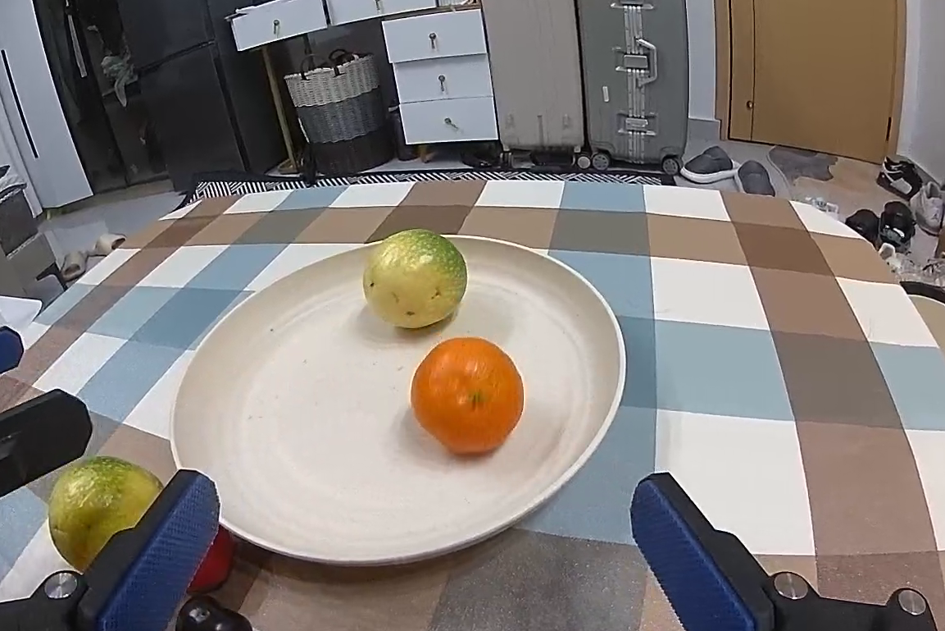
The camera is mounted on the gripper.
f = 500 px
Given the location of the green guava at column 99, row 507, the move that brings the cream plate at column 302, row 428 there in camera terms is 3 inches to the left, 1 inch down and 3 inches back.
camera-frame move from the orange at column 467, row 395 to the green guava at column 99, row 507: 6 inches to the left, 2 inches down and 2 inches back
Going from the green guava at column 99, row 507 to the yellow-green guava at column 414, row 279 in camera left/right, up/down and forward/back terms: 5 inches to the right, 4 inches up and 4 inches forward.
